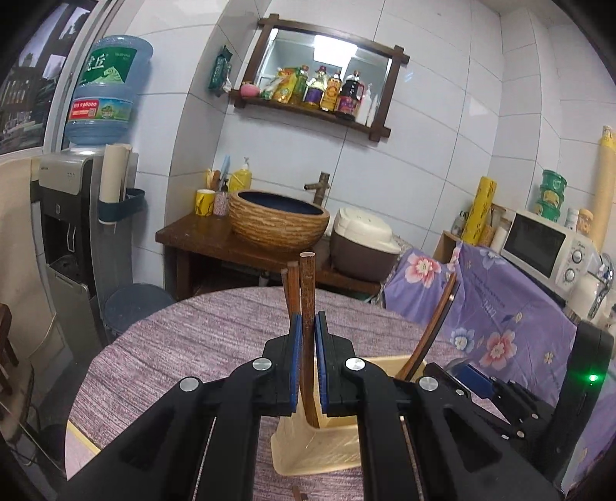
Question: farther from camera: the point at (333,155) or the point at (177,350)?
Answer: the point at (333,155)

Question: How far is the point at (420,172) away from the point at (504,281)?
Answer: around 681 mm

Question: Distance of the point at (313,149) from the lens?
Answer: around 1026 mm

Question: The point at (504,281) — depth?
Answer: around 691 mm

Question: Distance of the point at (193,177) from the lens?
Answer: around 867 mm

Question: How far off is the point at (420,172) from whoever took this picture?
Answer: around 1067 mm

